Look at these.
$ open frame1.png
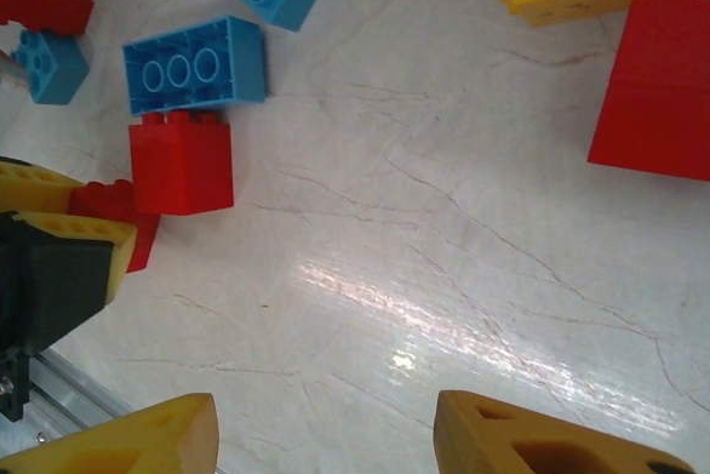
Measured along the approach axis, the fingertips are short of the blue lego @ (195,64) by 0.136 metres.
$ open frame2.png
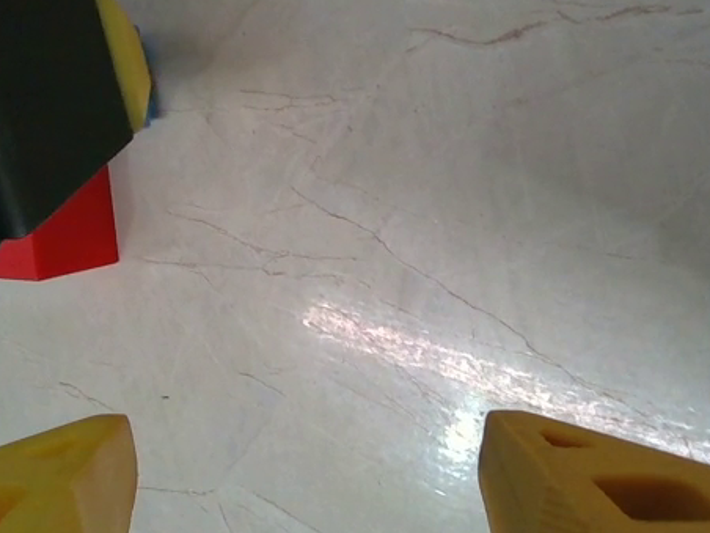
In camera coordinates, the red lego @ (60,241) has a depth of 0.197 metres.
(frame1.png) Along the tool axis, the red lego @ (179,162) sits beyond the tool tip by 0.121 metres.
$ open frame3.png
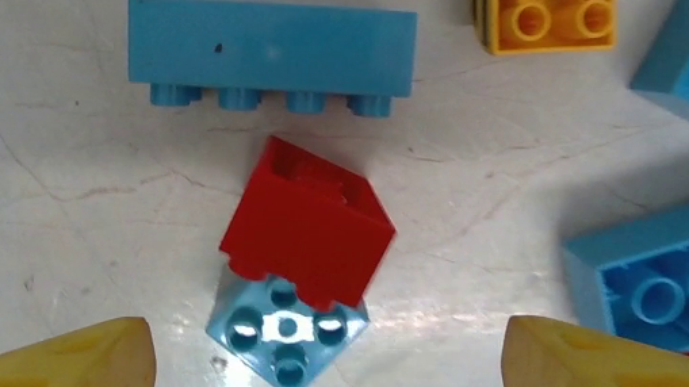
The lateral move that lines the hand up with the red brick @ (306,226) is 0.004 metres to the left.
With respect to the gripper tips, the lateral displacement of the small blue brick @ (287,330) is 0.010 metres to the left.
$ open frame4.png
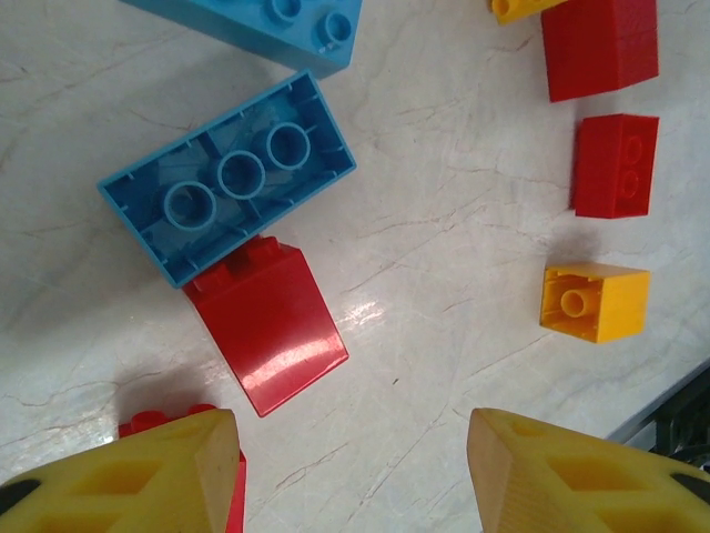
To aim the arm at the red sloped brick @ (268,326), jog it 0.023 metres to the left and 0.006 metres up.
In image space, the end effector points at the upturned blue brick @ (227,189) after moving up.
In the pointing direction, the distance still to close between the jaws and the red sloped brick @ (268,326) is 0.032 metres.
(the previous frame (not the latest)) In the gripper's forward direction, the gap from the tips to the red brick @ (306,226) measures 0.022 metres.
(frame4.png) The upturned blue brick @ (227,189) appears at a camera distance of 0.121 metres.
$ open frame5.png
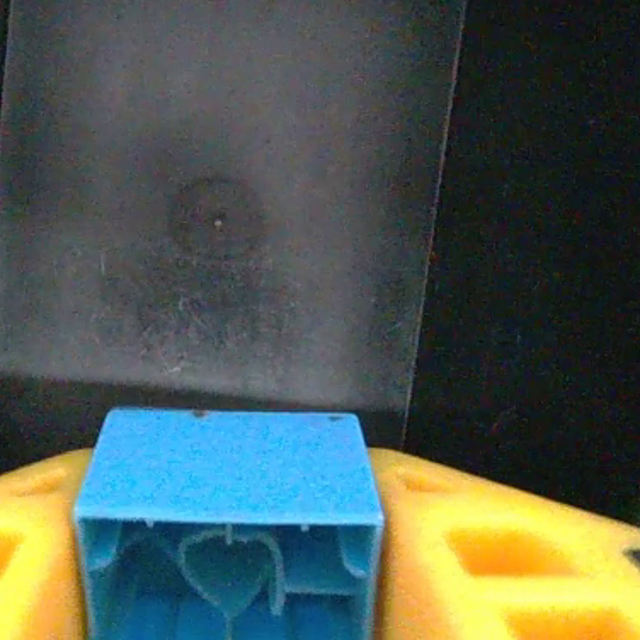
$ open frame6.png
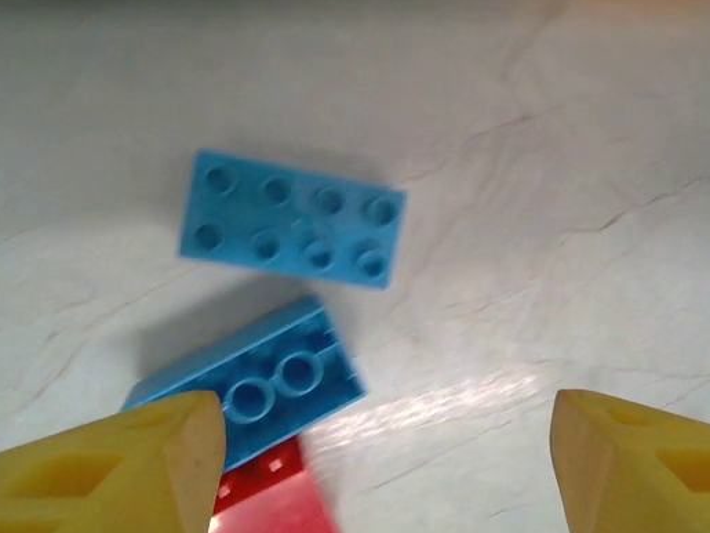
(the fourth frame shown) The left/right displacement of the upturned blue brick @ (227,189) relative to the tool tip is 0.034 metres to the left.
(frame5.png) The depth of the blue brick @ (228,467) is 0.075 metres.
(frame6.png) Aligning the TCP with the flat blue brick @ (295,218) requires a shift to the left.
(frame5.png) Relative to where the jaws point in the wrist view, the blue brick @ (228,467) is 0.016 metres up.
